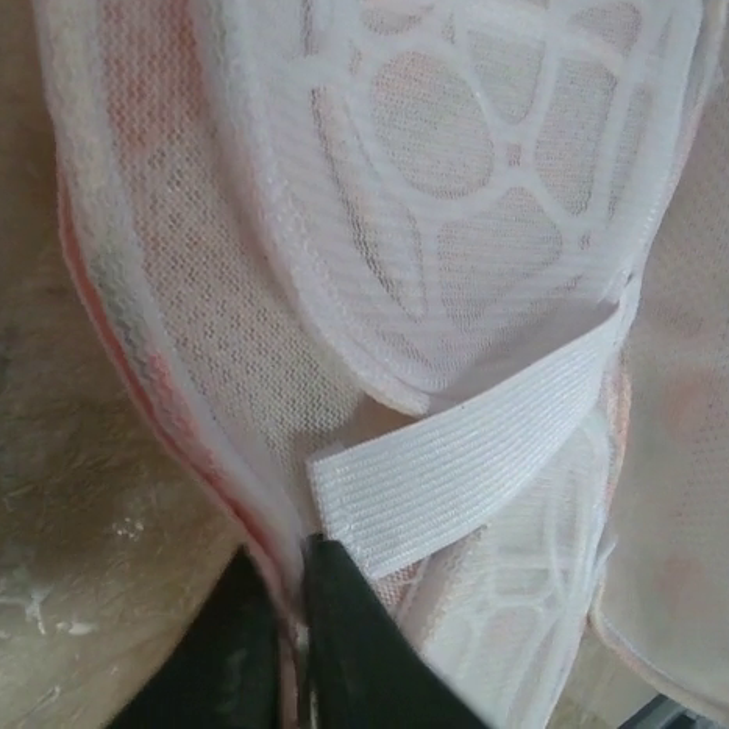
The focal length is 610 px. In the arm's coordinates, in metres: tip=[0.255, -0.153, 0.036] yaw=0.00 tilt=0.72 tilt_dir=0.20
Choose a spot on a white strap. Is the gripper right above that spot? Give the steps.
White strap: at (411, 490)
Going straight down, the gripper lands at: (198, 504)
Gap right in the picture ≈ 0.024 m
Gap up in the picture ≈ 0.007 m
Picture right, in the arm's axes = (cos(yaw), sin(yaw)) = (cos(0.00), sin(0.00)) = (1.000, 0.000)
Picture up, in the arm's axes = (-sin(yaw), cos(yaw)) = (0.000, 1.000)
Move = gap right × picture right + gap up × picture up = 0.024 × (1.000, 0.000) + 0.007 × (0.000, 1.000) = (0.024, 0.007) m
Target = tip + move = (0.255, -0.153) + (0.024, 0.007) = (0.279, -0.146) m
Length of the move = √(0.024² + 0.007²) = 0.025 m
Lined up (within 0.02 m)? 0.025 ≥ 0.02, so no
